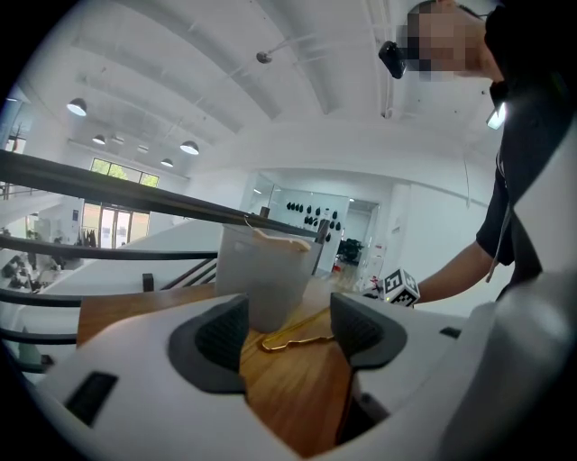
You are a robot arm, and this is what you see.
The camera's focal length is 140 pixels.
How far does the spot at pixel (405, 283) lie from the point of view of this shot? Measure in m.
Around 0.220 metres.
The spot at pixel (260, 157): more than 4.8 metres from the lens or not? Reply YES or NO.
NO
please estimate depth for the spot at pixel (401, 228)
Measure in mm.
It's 1785 millimetres away.
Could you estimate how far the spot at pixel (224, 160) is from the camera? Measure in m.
It's about 3.785 metres away.
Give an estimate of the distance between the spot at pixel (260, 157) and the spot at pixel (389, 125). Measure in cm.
277.7 centimetres
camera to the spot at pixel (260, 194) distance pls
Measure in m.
Its depth is about 4.619 metres.
